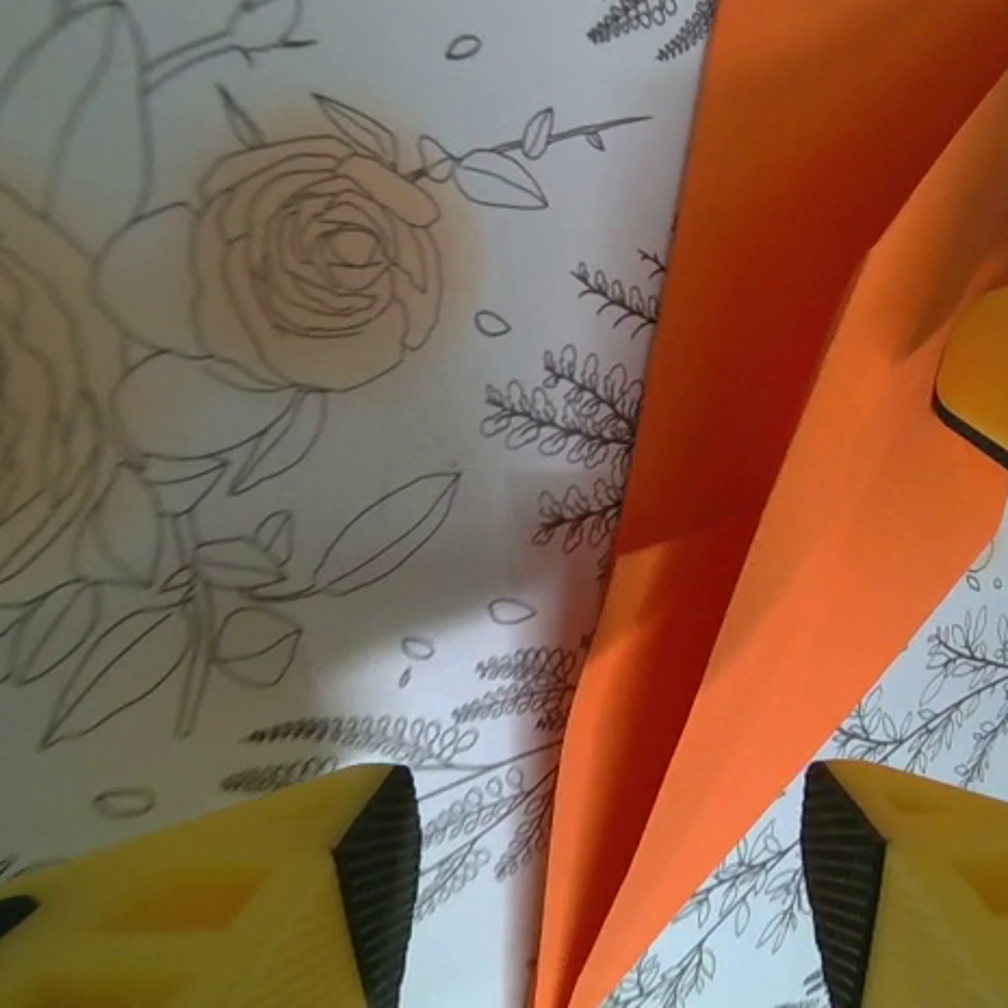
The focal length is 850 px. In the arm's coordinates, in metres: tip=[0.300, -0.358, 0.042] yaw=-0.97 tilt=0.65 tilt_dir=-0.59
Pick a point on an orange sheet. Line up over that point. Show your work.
Orange sheet: pixel (894, 113)
Spot straight below the gripper: (504, 712)
Offset right in the image ≈ 0.067 m
Offset up in the image ≈ 0.080 m
Image right, in the arm's axes = (cos(yaw), sin(yaw)) = (cos(-0.97), sin(-0.97)) = (0.565, -0.825)
Image up, in the arm's axes = (-sin(yaw), cos(yaw)) = (0.825, 0.565)
Move = offset right × image right + offset up × image up = 0.067 × (0.565, -0.825) + 0.080 × (0.825, 0.565) = (0.104, -0.010) m
Target = tip + move = (0.300, -0.358) + (0.104, -0.010) = (0.404, -0.368) m
Length of the move = √(0.104² + (-0.010)²) = 0.104 m
Already lined up (within 0.02 m)? 0.104 ≥ 0.02, so no
